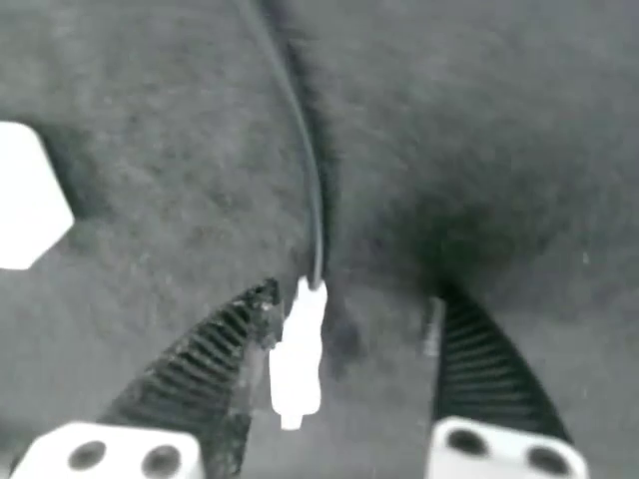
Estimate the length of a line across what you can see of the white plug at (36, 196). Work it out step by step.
True size ≈ 2.9 cm
Opposite edges: (36, 135), (36, 259)
Apparent size = 259 - 135 = 124 px
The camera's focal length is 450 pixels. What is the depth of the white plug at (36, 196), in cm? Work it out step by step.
Depth = focal length · true size / apparent size = 450 · 2.9 / 124 = 10.5 cm
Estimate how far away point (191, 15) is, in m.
0.084
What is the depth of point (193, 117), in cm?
9.8
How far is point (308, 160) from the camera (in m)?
0.101
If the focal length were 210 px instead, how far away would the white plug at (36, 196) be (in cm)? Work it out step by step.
Depth = focal length · true size / apparent size = 210 · 2.9 / 124 = 4.9 cm
